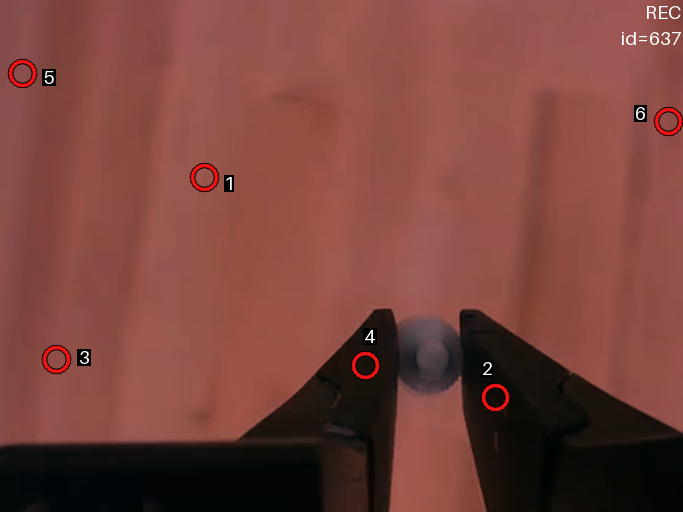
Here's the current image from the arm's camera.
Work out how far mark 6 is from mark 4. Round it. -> The distance is about 20 centimeters.
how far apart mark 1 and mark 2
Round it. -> Estimated: 20 centimeters.
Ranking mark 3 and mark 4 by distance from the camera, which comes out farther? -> Mark 3 is the more distant one.
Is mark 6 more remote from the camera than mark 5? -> No.
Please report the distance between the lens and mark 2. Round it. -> Mark 2 sits about 8 centimeters away.
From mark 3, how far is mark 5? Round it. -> It's about 15 centimeters.
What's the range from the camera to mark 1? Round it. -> It's about 25 centimeters away.
